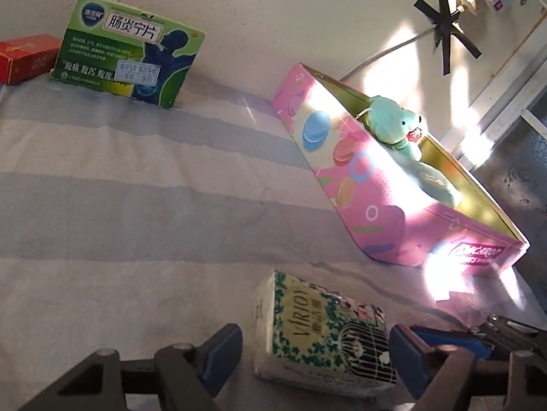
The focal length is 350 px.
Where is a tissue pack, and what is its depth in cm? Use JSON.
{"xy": [322, 332], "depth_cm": 16.4}
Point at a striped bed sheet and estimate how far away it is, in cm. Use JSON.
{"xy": [114, 211], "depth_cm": 17.2}
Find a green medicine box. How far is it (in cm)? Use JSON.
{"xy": [129, 62], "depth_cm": 23.6}
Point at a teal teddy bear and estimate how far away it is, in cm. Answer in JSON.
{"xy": [392, 123], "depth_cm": 48.5}
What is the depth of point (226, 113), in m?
0.341
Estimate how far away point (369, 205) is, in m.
0.285
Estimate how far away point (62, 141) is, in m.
0.178
